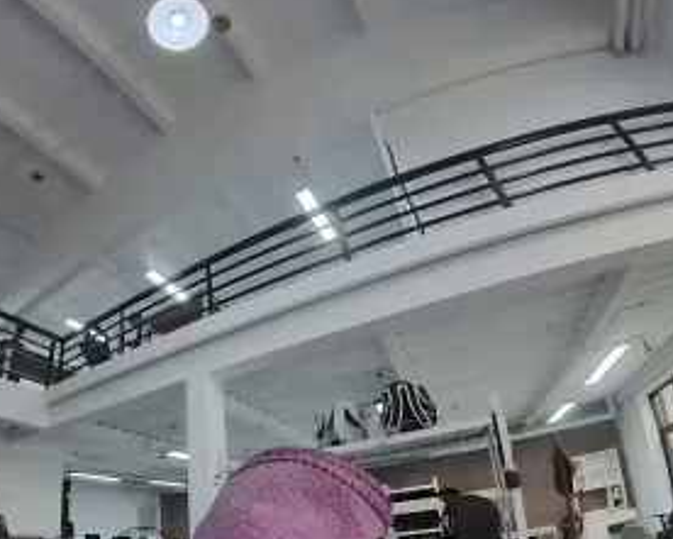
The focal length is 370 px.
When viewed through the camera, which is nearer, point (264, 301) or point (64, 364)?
point (264, 301)

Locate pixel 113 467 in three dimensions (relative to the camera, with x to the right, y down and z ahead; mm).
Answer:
(-3495, 2986, 4483)

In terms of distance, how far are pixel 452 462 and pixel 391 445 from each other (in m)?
4.44

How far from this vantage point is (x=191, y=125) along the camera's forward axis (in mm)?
5046

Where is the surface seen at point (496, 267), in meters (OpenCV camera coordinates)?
(0.995, -0.050, 2.401)

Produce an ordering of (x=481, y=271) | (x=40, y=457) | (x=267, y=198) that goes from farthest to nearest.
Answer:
(x=267, y=198) > (x=40, y=457) > (x=481, y=271)

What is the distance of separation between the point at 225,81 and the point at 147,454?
222.99 inches

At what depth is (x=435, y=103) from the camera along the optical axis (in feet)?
12.98

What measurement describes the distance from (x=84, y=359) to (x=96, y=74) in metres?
3.81

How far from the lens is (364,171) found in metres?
6.08

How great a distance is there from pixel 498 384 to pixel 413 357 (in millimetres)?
1601

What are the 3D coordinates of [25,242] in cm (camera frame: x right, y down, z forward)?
(-535.9, -90.6, 530.3)

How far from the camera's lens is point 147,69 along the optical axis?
4.53 m

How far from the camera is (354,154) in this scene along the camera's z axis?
5.84m

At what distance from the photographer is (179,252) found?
654.5 centimetres

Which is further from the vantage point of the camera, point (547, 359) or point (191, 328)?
point (547, 359)

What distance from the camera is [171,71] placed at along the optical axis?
15.312 ft

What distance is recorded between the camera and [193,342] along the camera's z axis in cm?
281.1

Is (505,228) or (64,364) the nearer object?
(505,228)

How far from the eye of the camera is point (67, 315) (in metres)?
6.87

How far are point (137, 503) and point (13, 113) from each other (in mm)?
6527

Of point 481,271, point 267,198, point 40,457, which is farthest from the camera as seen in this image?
point 267,198

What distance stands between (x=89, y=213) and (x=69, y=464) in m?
4.06
